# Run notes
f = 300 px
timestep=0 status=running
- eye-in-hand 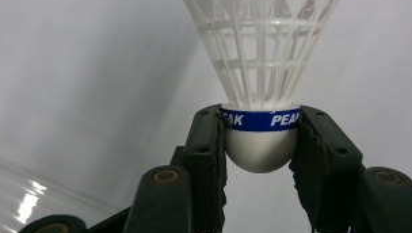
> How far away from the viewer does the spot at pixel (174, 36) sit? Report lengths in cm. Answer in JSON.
{"answer_cm": 22.0}
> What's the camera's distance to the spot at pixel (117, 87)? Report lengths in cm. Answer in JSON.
{"answer_cm": 22.0}
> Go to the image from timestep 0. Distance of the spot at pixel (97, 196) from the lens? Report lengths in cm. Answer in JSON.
{"answer_cm": 22.3}
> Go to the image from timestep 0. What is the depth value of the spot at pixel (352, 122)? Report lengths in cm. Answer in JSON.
{"answer_cm": 22.4}
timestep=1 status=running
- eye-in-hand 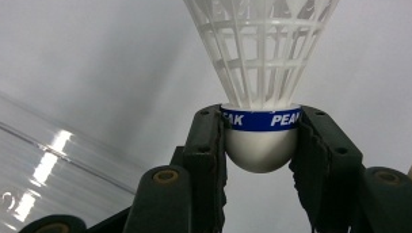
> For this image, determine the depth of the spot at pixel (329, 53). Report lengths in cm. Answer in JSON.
{"answer_cm": 26.5}
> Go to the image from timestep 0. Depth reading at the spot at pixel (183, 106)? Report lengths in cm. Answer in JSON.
{"answer_cm": 22.2}
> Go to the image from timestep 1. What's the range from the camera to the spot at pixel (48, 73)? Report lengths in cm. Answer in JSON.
{"answer_cm": 26.0}
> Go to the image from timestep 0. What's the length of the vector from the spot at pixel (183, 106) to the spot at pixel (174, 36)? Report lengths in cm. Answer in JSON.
{"answer_cm": 5.2}
